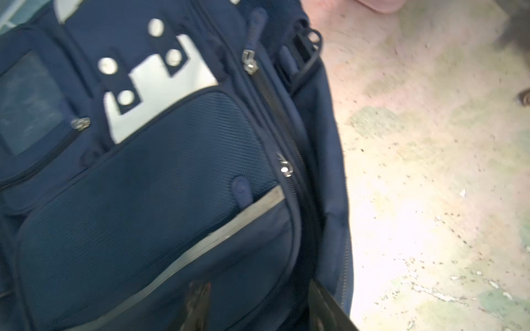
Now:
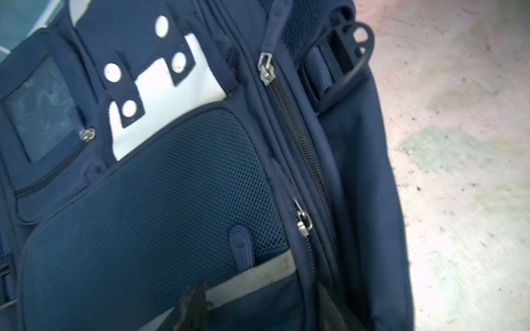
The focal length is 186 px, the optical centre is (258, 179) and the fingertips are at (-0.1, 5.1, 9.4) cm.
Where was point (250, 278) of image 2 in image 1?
[251, 211]
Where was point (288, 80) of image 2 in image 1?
[266, 69]
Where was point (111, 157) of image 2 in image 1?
[110, 142]
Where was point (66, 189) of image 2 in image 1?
[60, 175]
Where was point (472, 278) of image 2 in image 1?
[399, 207]
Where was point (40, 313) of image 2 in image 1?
[43, 292]
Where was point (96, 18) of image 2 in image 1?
[86, 17]
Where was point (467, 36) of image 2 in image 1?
[383, 45]
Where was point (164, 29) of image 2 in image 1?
[159, 30]
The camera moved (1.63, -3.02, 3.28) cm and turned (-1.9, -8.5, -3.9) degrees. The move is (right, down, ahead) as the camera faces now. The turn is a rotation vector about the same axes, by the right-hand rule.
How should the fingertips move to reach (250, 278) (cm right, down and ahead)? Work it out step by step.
Same point in image 1: (251, 211)
Lens distortion: small
Corrected for the turn = (251, 211) rotated by (1.9, 8.5, 3.9) degrees = (277, 205)
Parallax in y = 205 - 278 = -73 px
Pixels from centre = 205 - 179 = 26 px
Depth = (focal length * move down - pixels from centre * move ahead) / parallax = (186 * (-3.02) - 26 * 3.28) / (-73) = (-561.72 - 85.28) / (-73) = -647 / (-73) = 8.9 cm
Right of the camera ~ -0.4 cm
Down from the camera ~ 4.4 cm
Offset = (right, down, depth) - fingertips = (-0.4, 4.4, 8.9) - (-0.1, 5.1, 9.4) = (-0.3, -0.7, -0.5) cm
Would closing now pinch that exact spot? yes
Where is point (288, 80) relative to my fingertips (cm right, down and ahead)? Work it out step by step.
Same point in image 1: (266, 69)
Lens distortion: small, but non-square pixels can throw off triangulation
Estimated depth ~ 9.2 cm
Right of the camera ~ 1.5 cm
Down from the camera ~ -4.6 cm
Offset = (right, down, depth) - fingertips = (1.5, -4.6, 9.2) - (-0.1, 5.1, 9.4) = (1.6, -9.7, -0.2) cm
Would closing now pinch that exact spot? no
